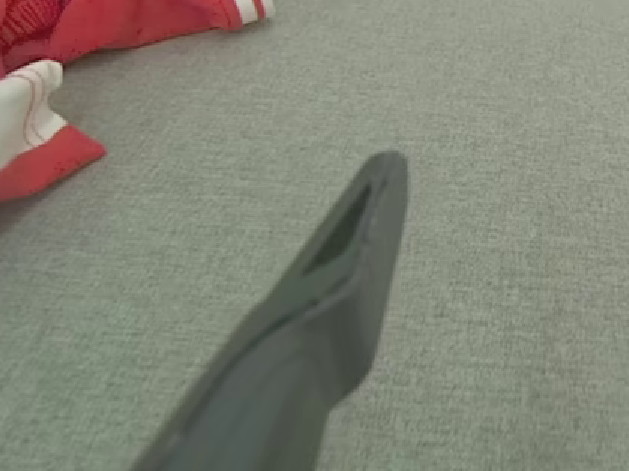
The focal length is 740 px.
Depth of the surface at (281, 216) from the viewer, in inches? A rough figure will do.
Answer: Approx. 10in
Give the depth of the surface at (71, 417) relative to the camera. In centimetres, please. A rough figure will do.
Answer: Approx. 21cm
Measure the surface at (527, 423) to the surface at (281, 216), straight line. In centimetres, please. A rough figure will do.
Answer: Approx. 11cm
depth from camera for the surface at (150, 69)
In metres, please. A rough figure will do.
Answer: Approx. 0.33m
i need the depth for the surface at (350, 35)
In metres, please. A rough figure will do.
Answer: Approx. 0.34m
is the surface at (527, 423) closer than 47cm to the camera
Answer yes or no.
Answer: Yes
